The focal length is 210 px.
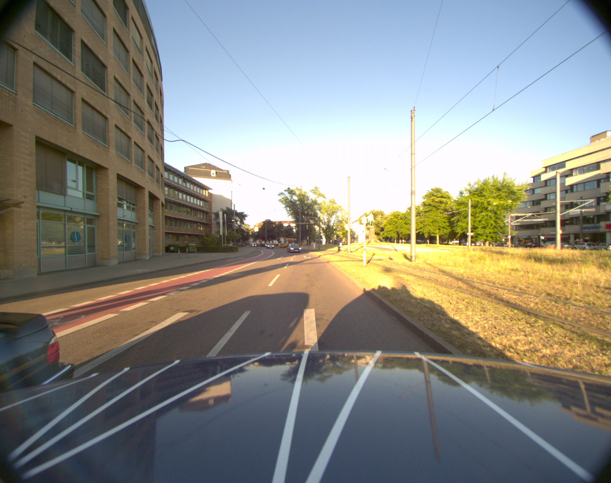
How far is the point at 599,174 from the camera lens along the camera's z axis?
1861 inches

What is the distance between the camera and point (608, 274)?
934 centimetres

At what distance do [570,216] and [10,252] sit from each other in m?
89.2

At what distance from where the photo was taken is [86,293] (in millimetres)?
8162

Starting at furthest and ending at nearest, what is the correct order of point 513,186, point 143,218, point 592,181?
1. point 592,181
2. point 513,186
3. point 143,218

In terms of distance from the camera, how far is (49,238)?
11.6 meters

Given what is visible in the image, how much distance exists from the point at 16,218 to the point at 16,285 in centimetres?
310

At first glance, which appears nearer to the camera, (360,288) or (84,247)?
(360,288)

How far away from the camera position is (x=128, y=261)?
732 inches

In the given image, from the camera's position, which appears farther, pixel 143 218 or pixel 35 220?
pixel 143 218

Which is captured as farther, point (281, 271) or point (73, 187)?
point (73, 187)

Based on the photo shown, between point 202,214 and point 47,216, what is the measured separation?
1741 inches

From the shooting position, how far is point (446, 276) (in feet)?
34.2

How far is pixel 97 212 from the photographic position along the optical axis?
14700mm

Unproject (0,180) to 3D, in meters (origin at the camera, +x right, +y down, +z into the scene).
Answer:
(-13.37, -2.78, 9.36)

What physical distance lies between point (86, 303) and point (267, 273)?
7.36 metres

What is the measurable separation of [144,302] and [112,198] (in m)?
13.3

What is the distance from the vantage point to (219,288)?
27.1 feet

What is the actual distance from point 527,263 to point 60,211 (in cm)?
2801

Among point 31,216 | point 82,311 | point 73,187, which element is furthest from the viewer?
point 73,187

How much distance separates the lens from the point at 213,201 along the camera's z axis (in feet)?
204

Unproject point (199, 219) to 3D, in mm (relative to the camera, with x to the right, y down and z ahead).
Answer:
(-26533, -6084, 52882)

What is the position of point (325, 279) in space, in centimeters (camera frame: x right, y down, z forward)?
(84, 160, 962)
